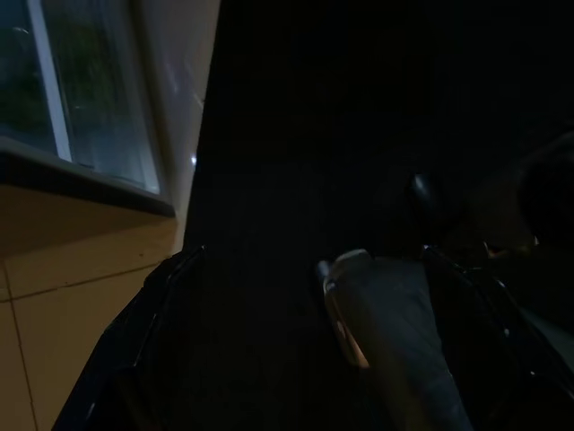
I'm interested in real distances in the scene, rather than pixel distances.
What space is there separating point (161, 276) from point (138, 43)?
80.8 centimetres

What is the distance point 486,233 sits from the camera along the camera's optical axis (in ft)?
1.276

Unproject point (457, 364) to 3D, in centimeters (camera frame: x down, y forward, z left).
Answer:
(3.6, 8.8, -4.1)

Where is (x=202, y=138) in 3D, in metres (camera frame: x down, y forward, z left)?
(-0.152, 0.727, 0.174)

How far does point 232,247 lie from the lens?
0.703 meters

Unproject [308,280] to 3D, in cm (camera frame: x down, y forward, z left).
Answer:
(12.4, 69.6, -3.5)

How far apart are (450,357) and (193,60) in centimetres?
78.4

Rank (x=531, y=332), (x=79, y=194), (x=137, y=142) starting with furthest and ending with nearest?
(x=137, y=142), (x=79, y=194), (x=531, y=332)

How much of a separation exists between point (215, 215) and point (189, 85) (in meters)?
0.272

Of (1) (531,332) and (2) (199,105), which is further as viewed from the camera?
(2) (199,105)

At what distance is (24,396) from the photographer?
694mm

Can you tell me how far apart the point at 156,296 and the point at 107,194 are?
42.0cm

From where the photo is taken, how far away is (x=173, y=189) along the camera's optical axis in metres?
0.708

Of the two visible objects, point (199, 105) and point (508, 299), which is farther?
point (199, 105)

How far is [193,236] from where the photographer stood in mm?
705

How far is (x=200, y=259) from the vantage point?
9.9 cm

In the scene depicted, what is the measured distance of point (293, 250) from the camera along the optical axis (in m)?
0.702

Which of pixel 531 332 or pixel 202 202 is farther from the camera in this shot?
pixel 202 202

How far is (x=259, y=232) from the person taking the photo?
0.706 metres

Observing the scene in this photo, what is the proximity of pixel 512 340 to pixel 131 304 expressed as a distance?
7.9 cm

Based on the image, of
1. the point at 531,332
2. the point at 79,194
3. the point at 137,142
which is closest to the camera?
the point at 531,332

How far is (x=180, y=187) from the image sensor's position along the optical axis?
28.14 inches
